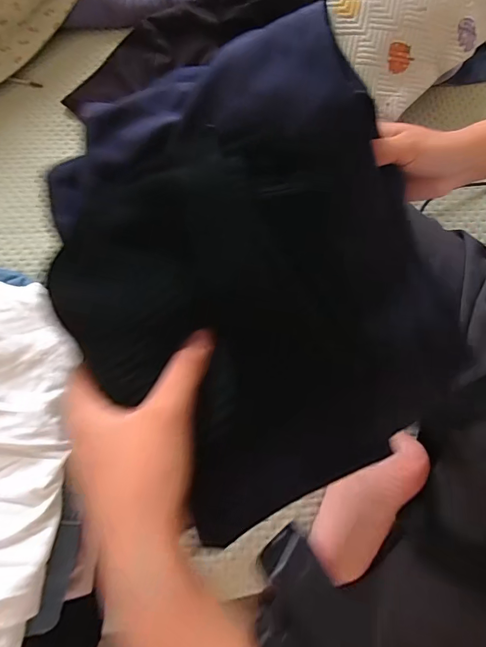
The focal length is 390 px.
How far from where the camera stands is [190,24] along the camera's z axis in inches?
20.83

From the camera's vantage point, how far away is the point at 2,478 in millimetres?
423

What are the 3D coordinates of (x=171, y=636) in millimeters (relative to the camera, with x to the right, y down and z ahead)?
(-24, 114, 202)

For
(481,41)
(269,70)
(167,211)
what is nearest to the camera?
(269,70)

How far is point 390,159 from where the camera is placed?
248mm

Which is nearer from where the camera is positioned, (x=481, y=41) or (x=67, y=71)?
(x=481, y=41)

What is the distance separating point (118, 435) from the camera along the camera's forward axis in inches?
9.15

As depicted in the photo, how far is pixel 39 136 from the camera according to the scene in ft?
1.984

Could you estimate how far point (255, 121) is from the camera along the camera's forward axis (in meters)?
0.217

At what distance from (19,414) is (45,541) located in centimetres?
10.5

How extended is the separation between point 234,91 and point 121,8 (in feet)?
1.821

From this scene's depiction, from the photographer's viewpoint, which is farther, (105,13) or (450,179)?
(105,13)

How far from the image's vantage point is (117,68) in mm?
572

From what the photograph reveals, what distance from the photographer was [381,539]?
0.471 metres

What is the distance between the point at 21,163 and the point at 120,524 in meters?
0.589

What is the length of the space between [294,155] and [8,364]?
0.340m

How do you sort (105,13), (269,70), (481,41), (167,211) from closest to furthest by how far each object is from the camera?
1. (269,70)
2. (167,211)
3. (481,41)
4. (105,13)

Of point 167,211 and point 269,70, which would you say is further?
point 167,211

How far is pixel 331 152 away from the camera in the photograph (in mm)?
221

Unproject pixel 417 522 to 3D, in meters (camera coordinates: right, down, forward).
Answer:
(0.189, 0.191, 0.460)

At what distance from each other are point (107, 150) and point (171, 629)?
0.251 metres

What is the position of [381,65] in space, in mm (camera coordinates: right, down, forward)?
(195, -365, 449)

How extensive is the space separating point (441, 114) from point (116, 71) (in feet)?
1.735
